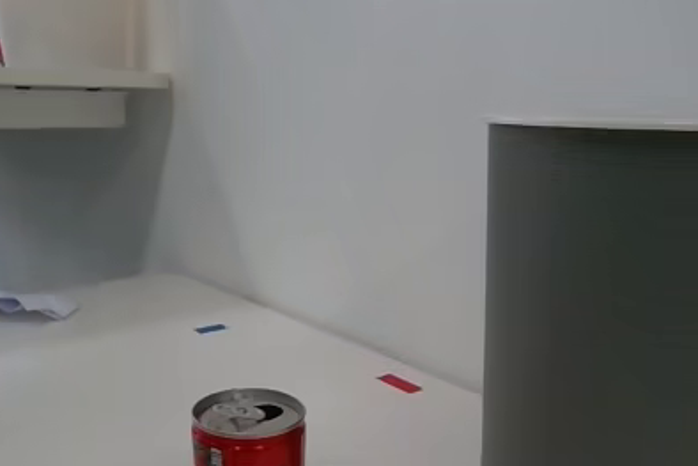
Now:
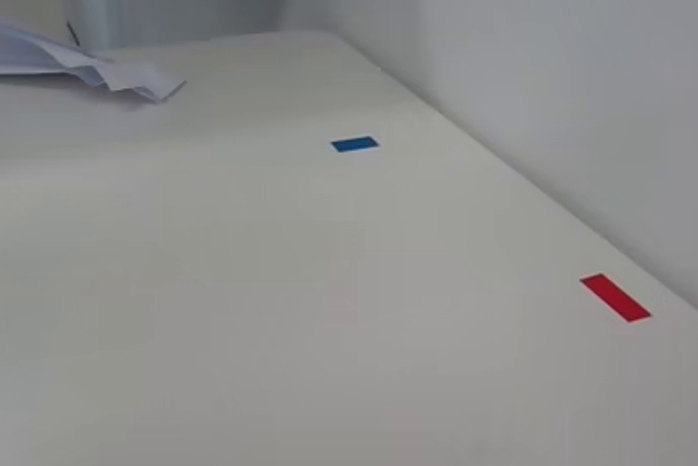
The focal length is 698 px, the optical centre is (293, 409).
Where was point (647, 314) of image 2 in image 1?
[420, 388]
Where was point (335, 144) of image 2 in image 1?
[197, 330]
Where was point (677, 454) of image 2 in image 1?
[445, 446]
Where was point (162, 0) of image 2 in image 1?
[36, 280]
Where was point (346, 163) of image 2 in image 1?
[206, 340]
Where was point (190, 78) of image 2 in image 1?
[82, 305]
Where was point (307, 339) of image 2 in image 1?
hidden
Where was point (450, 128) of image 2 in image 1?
[277, 315]
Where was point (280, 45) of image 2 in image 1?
[146, 282]
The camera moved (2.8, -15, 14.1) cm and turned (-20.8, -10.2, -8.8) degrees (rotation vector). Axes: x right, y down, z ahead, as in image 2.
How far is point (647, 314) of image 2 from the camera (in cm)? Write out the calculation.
Match in image 1: (420, 388)
Lens distortion: small
Corrected for the turn = (420, 388) rotated by (20.8, 10.2, 8.8) degrees = (594, 145)
Disparity in y = 145 - 314 = -169 px
Pixels from centre = 145 - 409 = -264 px
Depth = (focal length * move down - pixels from centre * move ahead) / disparity = (698 * (-15) - (-264) * 14.1) / (-169) = (-10470 - (-3722.4)) / (-169) = -6747.6 / (-169) = 39.9 cm
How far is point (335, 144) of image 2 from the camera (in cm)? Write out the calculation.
Match in image 1: (197, 330)
Lens distortion: small
Corrected for the turn = (197, 330) rotated by (20.8, 10.2, 8.8) degrees = (355, 45)
Disparity in y = 45 - 144 = -99 px
Pixels from centre = 45 - 409 = -364 px
Depth = (focal length * move down - pixels from centre * move ahead) / disparity = (698 * (-15) - (-364) * 14.1) / (-99) = (-10470 - (-5132.4)) / (-99) = -5337.6 / (-99) = 53.9 cm
